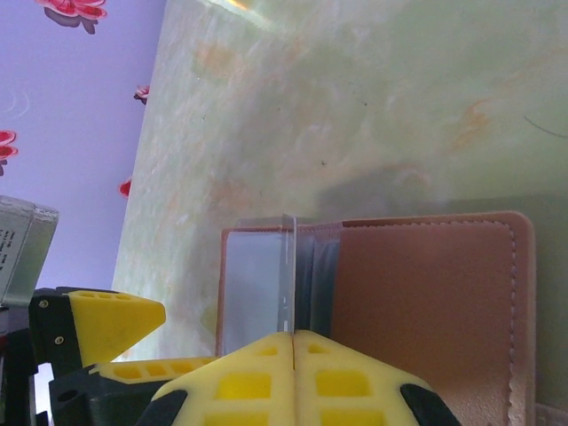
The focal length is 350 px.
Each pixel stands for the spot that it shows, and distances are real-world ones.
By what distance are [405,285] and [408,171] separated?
0.126 ft

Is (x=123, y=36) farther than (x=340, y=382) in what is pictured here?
Yes

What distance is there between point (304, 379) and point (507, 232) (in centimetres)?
5.7

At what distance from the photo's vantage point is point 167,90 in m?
0.442

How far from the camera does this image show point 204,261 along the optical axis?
0.807ft

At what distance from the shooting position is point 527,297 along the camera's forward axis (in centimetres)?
7.5

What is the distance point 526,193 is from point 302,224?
0.083m

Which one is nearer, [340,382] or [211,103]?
[340,382]

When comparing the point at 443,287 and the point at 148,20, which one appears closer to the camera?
the point at 443,287

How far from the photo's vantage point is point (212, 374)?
6.9cm

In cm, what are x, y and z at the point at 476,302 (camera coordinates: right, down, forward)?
(4.6, 2.2, 8.3)

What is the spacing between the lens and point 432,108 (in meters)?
0.111

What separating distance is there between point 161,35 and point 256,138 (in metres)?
0.453

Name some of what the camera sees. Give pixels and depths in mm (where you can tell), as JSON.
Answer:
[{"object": "thin credit card", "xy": [289, 265]}, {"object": "card holder", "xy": [426, 302], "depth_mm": 93}]

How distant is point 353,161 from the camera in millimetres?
137

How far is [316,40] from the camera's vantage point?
0.174 meters

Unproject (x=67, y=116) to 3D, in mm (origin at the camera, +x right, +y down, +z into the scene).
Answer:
(-358, -159, 561)

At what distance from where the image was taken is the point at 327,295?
12.3 centimetres
